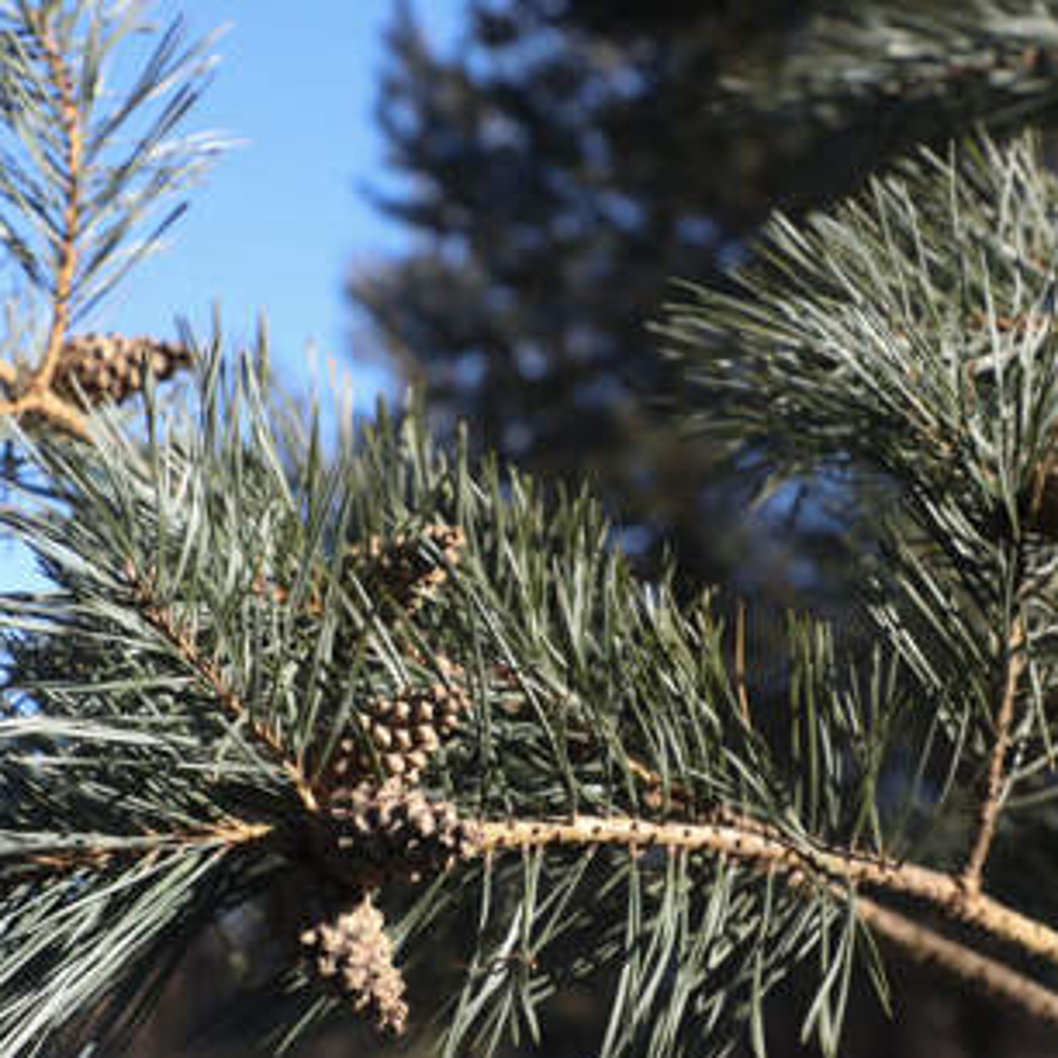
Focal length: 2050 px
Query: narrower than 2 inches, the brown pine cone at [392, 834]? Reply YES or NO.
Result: YES
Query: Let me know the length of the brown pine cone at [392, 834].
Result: 1.6 inches
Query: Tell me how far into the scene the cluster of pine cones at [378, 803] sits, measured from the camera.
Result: 18.8 inches
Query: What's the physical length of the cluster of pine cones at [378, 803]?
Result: 4.6 inches
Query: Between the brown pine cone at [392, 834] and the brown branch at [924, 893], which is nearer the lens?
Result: the brown pine cone
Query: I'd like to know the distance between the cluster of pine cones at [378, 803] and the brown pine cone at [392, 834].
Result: 0.3 inches
